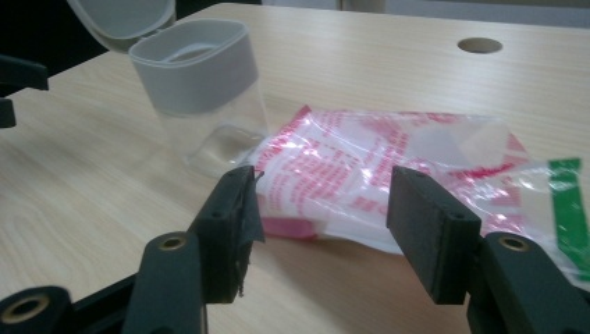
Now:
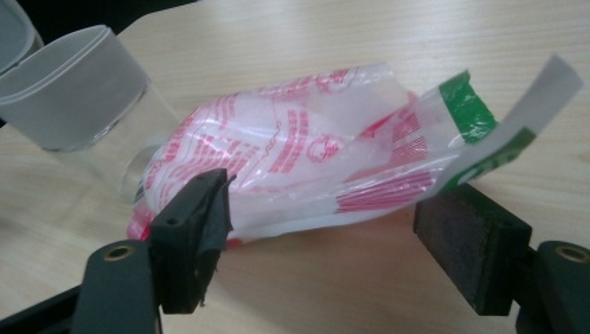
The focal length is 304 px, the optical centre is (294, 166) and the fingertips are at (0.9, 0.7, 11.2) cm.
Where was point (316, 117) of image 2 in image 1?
[414, 144]
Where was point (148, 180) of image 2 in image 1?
[258, 164]
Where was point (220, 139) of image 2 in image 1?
[325, 146]
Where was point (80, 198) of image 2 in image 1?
[150, 154]
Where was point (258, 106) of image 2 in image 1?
[363, 124]
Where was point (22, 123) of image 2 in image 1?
[156, 84]
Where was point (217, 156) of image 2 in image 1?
[322, 160]
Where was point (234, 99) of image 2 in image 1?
[342, 113]
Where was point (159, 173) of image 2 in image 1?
[269, 161]
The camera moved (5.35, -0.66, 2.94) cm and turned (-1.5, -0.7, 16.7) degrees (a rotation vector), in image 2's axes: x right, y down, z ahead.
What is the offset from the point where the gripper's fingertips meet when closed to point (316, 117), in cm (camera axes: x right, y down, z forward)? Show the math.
Same point in image 1: (414, 144)
Lens distortion: small
With the camera's turn undone = (414, 144) rotated by (1.5, 0.7, -16.7) degrees = (406, 102)
Shift in x = 406 - 316 = 90 px
Pixels from centre = 406 - 294 = 112 px
Depth = (focal length · move right - pixels from centre · move ahead) / shift = (304 · 5.35 - 112 · 2.94) / 90 = (1626.4 - 329.28) / 90 = 1297.12 / 90 = 14.4 cm
Right of the camera = (x - centre x) · depth / focal length = (316 - 294) · 14.4 / 304 = 1.0 cm
Down from the camera = (y - centre y) · depth / focal length = (117 - 166) · 14.4 / 304 = -2.3 cm
Offset = (right, down, depth) - fingertips = (1.0, -2.3, 14.4) - (0.9, 0.7, 11.2) = (0.1, -3.0, 3.2) cm
Between the fingers? no
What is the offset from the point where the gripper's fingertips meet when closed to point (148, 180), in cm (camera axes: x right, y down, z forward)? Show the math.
Same point in image 1: (258, 164)
Lens distortion: small
With the camera's turn undone = (258, 164) rotated by (1.5, 0.7, -16.7) degrees = (261, 166)
Shift in x = 261 - 148 = 113 px
Pixels from centre = 261 - 294 = -33 px
Depth = (focal length · move right - pixels from centre · move ahead) / shift = (304 · 5.35 - (-33) · 2.94) / 113 = (1626.4 - (-97.02)) / 113 = 1723.42 / 113 = 15.3 cm
Right of the camera = (x - centre x) · depth / focal length = (148 - 294) · 15.3 / 304 = -7.3 cm
Down from the camera = (y - centre y) · depth / focal length = (180 - 166) · 15.3 / 304 = 0.7 cm
Offset = (right, down, depth) - fingertips = (-7.3, 0.7, 15.3) - (0.9, 0.7, 11.2) = (-8.2, 0.0, 4.1) cm
Between the fingers? no
